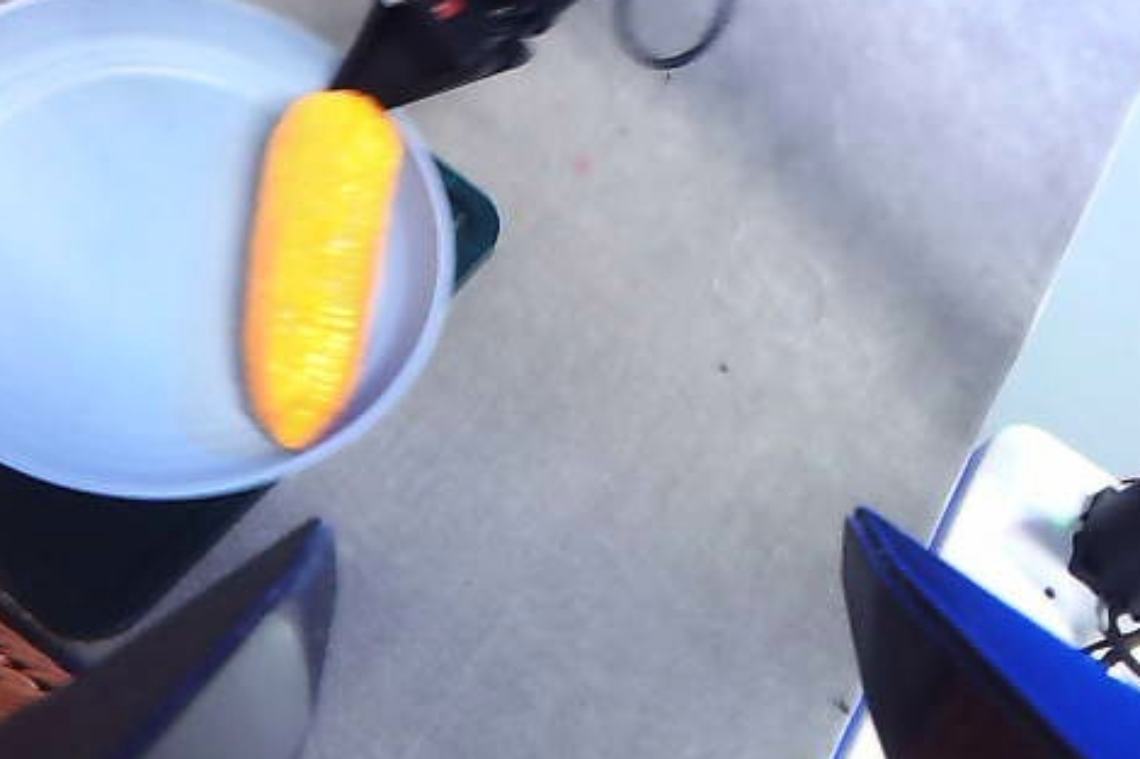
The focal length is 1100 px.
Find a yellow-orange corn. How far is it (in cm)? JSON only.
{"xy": [335, 151], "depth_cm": 41.2}
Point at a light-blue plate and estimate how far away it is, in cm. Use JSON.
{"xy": [44, 207], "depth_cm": 42.1}
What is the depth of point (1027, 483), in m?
0.567
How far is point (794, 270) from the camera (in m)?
0.606
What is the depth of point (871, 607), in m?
0.110
